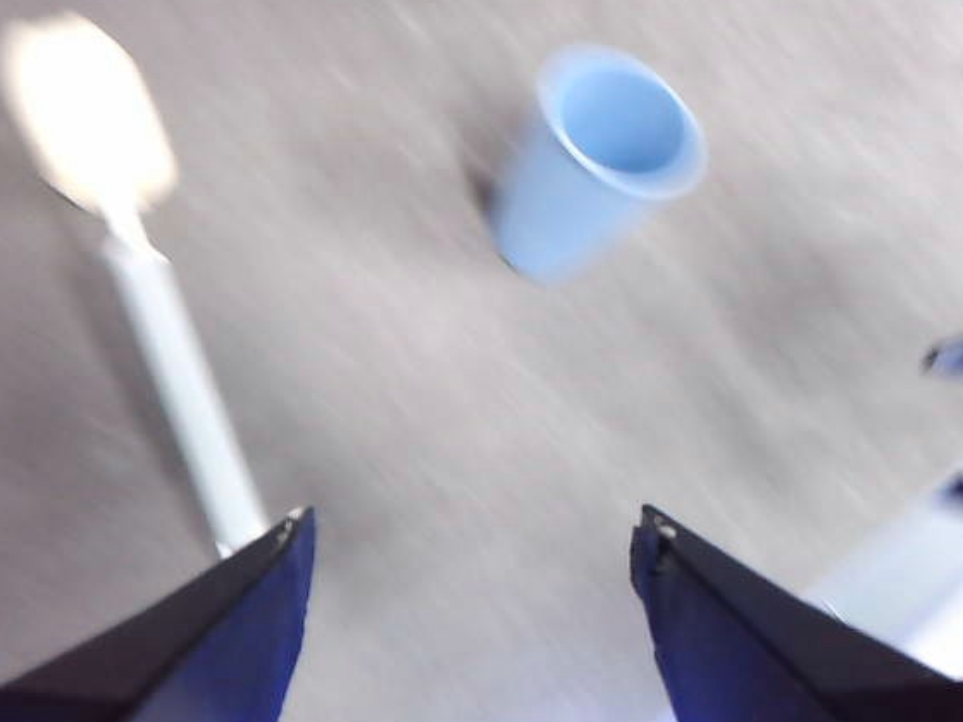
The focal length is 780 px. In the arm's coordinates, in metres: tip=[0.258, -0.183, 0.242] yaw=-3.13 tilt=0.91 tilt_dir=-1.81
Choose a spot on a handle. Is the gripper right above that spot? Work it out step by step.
Handle: at (140, 267)
Spot straight below the gripper: (307, 704)
Gap right in the image ~ -0.098 m
Gap up in the image ~ 0.181 m
Image right, in the arm's axes = (cos(yaw), sin(yaw)) = (cos(-3.13), sin(-3.13)) = (-1.000, -0.012)
Image up, in the arm's axes = (-sin(yaw), cos(yaw)) = (0.012, -1.000)
Move = gap right * image right + gap up * image up = -0.098 * (-1.000, -0.012) + 0.181 * (0.012, -1.000) = (0.100, -0.180) m
Target = tip + move = (0.258, -0.183) + (0.100, -0.180) = (0.358, -0.363) m
Length of the move = sqrt(0.100**2 + (-0.180)**2) = 0.206 m
Lined up (within 0.02 m)? 0.206 >= 0.02, so no
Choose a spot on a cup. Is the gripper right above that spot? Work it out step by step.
Cup: at (610, 143)
Spot straight below the gripper: (307, 704)
Gap right in the image ~ 0.129 m
Gap up in the image ~ 0.286 m
Image right, in the arm's axes = (cos(yaw), sin(yaw)) = (cos(-3.13), sin(-3.13)) = (-1.000, -0.012)
Image up, in the arm's axes = (-sin(yaw), cos(yaw)) = (0.012, -1.000)
Move = gap right * image right + gap up * image up = 0.129 * (-1.000, -0.012) + 0.286 * (0.012, -1.000) = (-0.126, -0.288) m
Target = tip + move = (0.258, -0.183) + (-0.126, -0.288) = (0.132, -0.471) m
Length of the move = sqrt((-0.126)**2 + (-0.288)**2) = 0.314 m
Lined up (within 0.02 m)? 0.314 >= 0.02, so no
